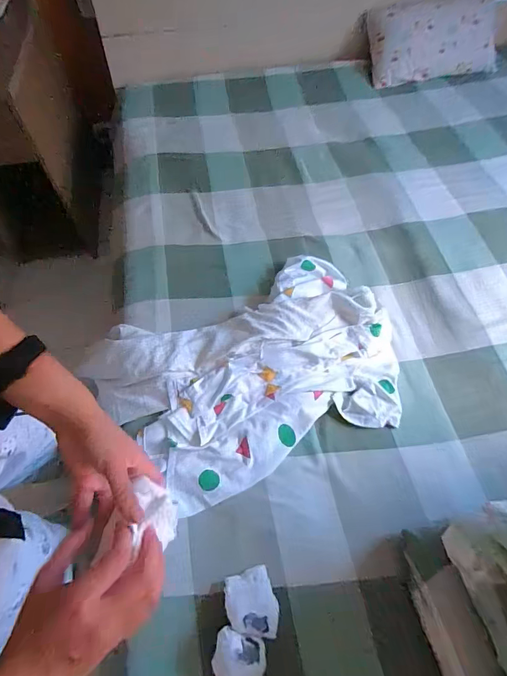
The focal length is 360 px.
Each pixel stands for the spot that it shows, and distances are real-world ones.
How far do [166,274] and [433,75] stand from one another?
119.7 centimetres

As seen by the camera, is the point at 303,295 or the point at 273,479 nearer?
the point at 273,479

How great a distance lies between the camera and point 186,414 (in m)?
0.747

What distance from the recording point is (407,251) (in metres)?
1.016

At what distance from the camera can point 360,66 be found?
1243 mm

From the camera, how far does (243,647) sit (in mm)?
605

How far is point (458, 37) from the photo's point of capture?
1134 mm

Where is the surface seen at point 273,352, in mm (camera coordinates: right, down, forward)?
(37, 22, 765)

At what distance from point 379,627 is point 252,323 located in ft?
1.826

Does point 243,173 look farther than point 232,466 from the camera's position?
Yes

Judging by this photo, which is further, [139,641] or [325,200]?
[325,200]

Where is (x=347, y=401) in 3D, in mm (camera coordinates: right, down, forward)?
(190, 122, 796)

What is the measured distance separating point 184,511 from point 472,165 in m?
1.225

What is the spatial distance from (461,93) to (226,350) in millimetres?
1352

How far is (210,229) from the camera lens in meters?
1.043

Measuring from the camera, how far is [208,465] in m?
0.720

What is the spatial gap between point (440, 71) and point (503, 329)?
0.977 meters

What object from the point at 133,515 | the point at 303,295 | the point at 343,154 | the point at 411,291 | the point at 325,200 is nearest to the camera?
the point at 133,515

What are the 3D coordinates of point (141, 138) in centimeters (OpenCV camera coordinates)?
(-38.7, -69.6, 112.6)

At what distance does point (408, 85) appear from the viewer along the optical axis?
121.3 cm

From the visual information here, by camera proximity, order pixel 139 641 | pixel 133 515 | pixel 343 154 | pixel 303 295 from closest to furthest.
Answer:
pixel 133 515, pixel 139 641, pixel 303 295, pixel 343 154

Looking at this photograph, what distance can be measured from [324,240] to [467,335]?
40.3 centimetres

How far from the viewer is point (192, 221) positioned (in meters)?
1.031
